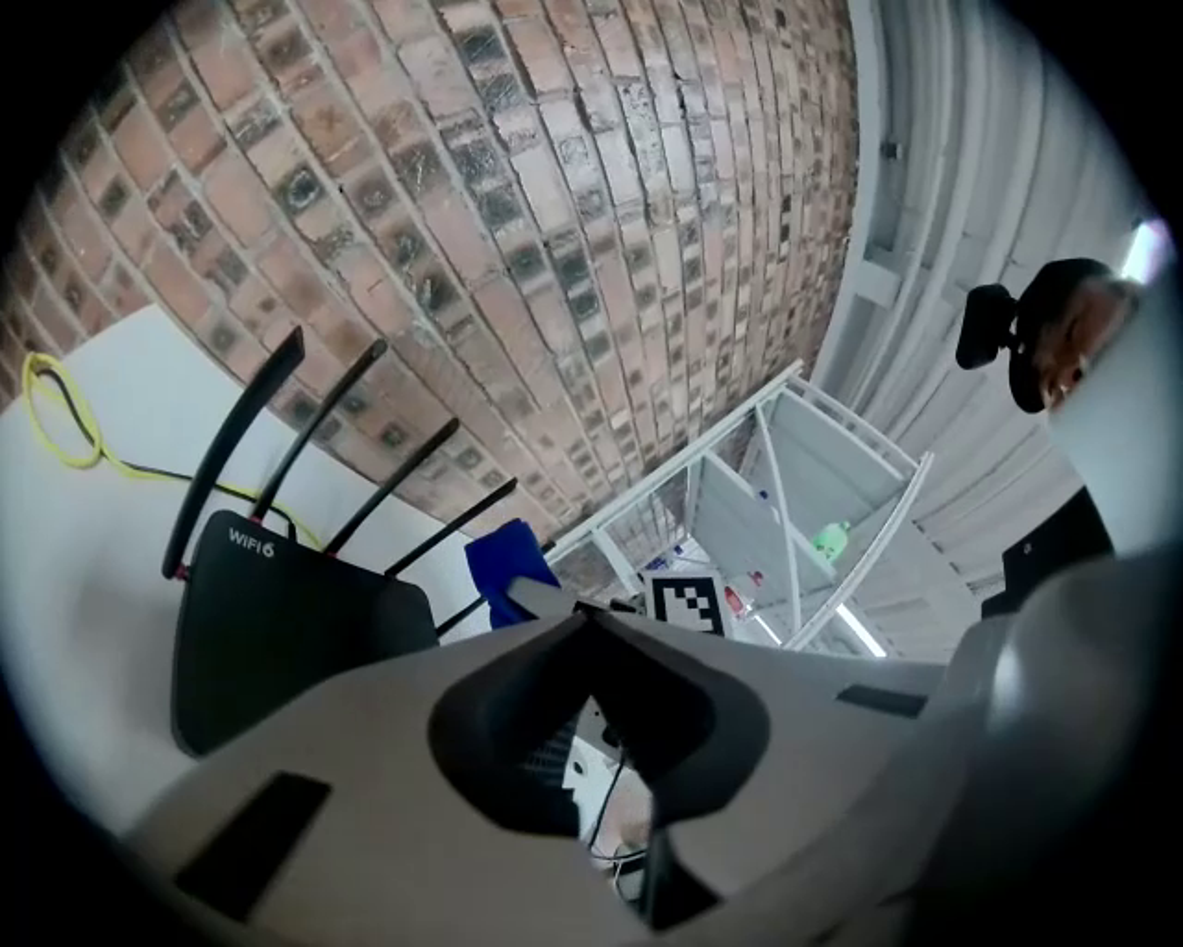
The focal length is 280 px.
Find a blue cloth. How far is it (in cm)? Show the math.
Position in the image: (503, 557)
Edge pixels: (479, 591), (543, 557)
Size in pixels = √((543 − 479)² + (591 − 557)²) = 72 px
Actual size ≈ 6.9 cm
Distance = focal length × actual size ÷ size in pixels = 280 × 6.9 ÷ 72 = 26.8 cm
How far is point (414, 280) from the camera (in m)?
0.276
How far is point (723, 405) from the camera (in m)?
0.918
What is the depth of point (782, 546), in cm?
75.1
